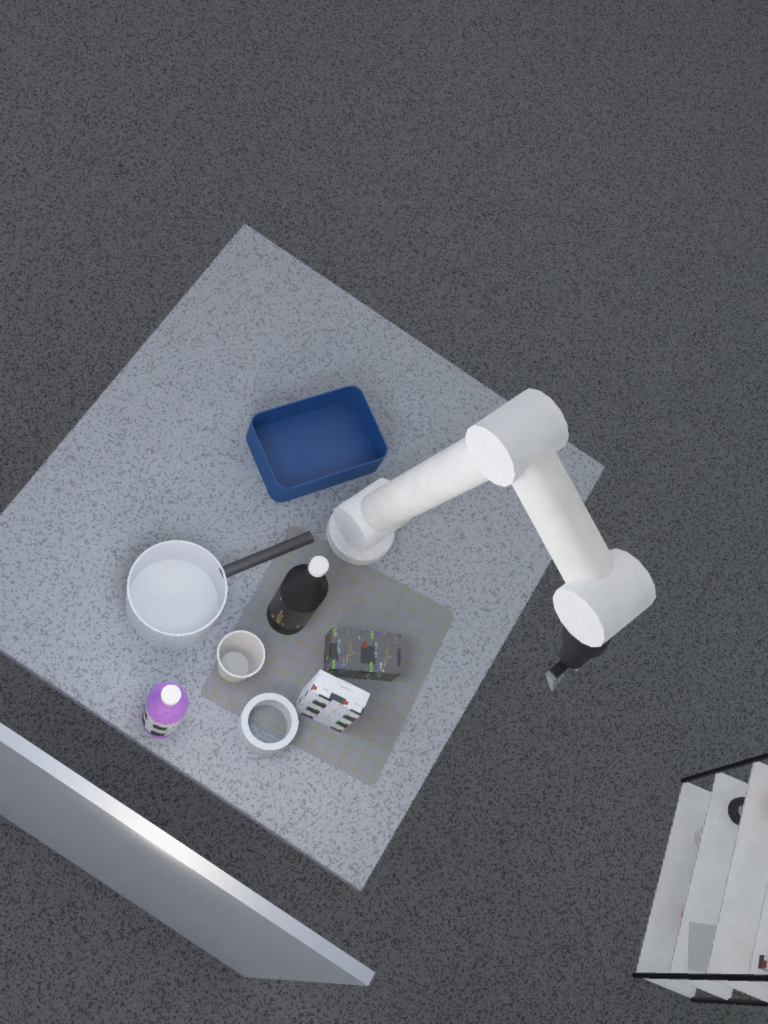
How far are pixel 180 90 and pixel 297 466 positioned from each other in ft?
5.808

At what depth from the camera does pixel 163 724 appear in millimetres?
1954

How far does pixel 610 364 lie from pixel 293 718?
1907 millimetres

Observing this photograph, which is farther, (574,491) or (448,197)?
(448,197)

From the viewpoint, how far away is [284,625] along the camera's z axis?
2130 millimetres

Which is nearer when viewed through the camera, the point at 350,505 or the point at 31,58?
the point at 350,505

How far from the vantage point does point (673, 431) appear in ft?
11.739

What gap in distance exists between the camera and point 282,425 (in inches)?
91.30

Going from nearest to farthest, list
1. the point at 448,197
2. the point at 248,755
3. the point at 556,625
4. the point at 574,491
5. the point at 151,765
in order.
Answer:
the point at 574,491 → the point at 248,755 → the point at 151,765 → the point at 556,625 → the point at 448,197

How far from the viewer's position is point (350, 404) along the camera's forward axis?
2.370m

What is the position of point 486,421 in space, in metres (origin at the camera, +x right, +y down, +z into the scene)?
(0.137, -0.121, 1.619)

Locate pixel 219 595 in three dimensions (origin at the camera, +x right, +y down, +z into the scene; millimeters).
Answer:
(-293, 149, 2151)

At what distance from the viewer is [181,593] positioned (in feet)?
7.077

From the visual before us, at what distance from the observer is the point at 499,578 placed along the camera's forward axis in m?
2.324

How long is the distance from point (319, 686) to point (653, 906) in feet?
4.962

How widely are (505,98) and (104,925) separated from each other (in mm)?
2716

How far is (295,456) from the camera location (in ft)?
7.558
